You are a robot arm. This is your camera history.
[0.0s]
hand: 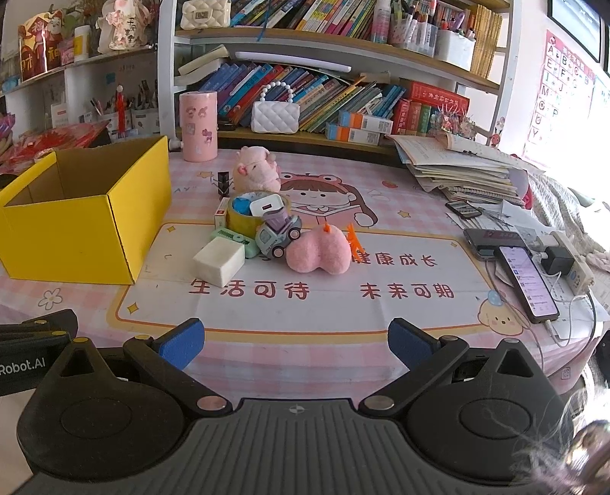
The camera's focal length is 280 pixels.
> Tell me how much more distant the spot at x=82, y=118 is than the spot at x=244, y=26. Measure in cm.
16.5 cm
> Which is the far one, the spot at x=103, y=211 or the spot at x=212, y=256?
The spot at x=212, y=256
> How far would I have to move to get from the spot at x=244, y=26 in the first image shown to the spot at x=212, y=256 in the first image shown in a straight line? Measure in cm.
62.0 cm
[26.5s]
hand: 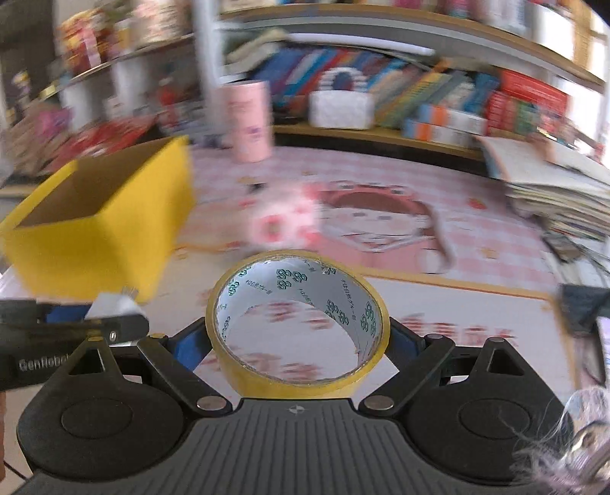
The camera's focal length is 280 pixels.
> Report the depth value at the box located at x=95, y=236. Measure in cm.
21.6 cm
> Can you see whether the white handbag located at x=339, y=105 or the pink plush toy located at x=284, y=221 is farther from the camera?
The white handbag
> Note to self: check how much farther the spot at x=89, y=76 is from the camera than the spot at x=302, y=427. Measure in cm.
75.7 cm
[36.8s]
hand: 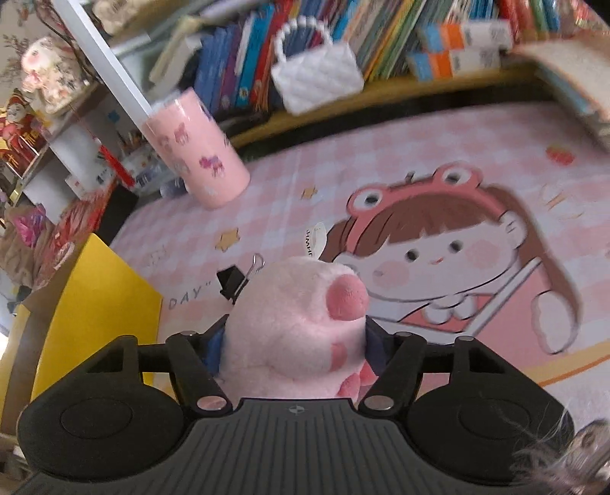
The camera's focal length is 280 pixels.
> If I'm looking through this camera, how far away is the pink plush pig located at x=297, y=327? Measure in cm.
9.9 cm
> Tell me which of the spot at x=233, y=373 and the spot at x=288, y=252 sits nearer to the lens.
The spot at x=233, y=373
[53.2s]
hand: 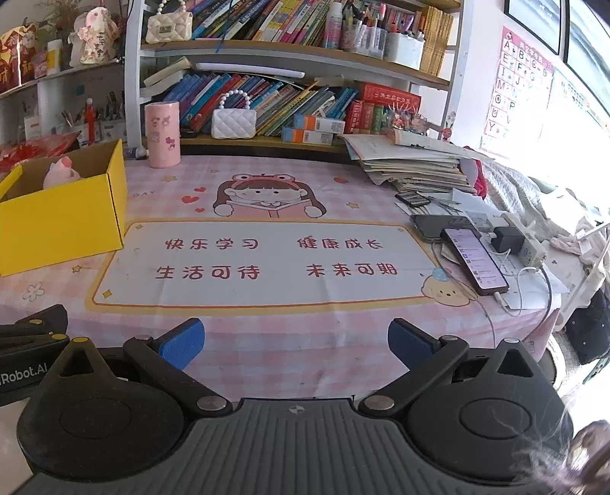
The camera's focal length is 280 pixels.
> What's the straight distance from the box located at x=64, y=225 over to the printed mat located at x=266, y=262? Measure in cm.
29.6 cm
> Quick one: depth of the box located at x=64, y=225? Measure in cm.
29.4 cm
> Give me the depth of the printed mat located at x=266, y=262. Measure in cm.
38.5 cm
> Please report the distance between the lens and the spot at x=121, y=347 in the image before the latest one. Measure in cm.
7.6 cm
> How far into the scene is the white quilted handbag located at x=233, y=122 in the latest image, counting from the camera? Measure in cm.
71.8 cm
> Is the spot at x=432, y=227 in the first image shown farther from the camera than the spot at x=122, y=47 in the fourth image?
No
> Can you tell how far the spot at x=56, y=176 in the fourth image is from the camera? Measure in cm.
31.8 cm
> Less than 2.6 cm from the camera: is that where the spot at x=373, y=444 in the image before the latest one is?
No
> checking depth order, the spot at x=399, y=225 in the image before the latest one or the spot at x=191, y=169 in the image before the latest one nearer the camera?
The spot at x=399, y=225 in the image before the latest one
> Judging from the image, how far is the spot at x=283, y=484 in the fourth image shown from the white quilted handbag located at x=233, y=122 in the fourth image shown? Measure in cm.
81.0 cm
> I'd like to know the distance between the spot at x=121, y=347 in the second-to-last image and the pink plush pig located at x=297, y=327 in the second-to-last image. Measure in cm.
6.2 cm
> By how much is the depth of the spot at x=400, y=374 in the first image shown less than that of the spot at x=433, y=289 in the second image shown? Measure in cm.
3.9 cm
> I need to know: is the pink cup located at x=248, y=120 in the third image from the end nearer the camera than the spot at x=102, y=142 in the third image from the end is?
Yes
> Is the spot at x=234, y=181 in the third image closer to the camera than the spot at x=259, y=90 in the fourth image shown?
Yes
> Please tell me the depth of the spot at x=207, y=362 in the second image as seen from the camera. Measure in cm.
23.3 cm
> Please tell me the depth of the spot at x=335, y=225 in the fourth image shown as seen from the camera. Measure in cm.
48.8 cm
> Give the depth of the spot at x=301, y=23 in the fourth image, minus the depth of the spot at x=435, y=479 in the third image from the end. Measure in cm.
58.3 cm
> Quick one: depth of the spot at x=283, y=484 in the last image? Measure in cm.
3.5 cm
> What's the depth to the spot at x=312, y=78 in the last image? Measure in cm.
78.2 cm
